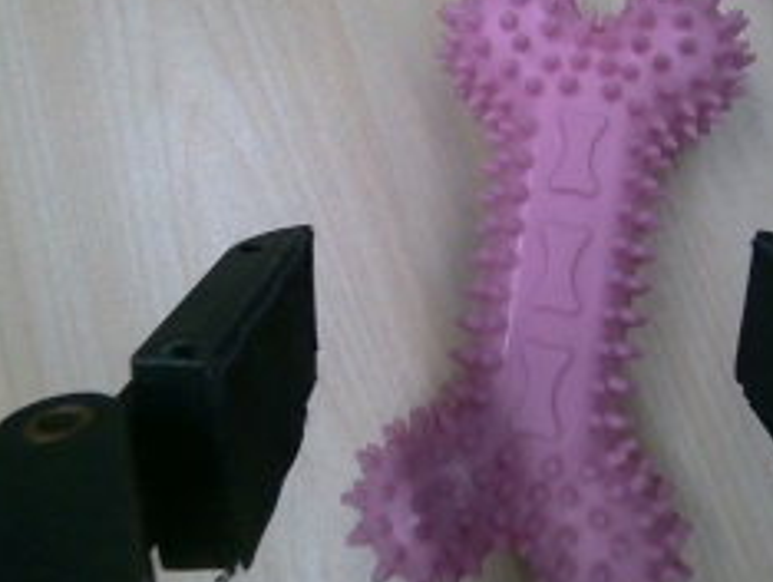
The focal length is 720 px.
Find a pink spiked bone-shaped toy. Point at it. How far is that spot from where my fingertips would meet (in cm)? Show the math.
Where the fingertips would meet: pixel (514, 276), depth ≈ 11.2 cm
Pink spiked bone-shaped toy: pixel (510, 471), depth ≈ 11.7 cm
Ahead = object depth - fingertip depth = 11.7 - 11.2 = 0.5 cm
Right of the fingertips ≈ 0.0 cm
Down from the fingertips ≈ 3.2 cm
Distance = sqrt(ahead^2 + right^2 + down^2) = sqrt(0.5^2 + 0.0^2 + 3.2^2) = 3.2 cm
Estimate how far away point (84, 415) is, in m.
0.07
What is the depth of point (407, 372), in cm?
14.8
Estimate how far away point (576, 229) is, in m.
0.12
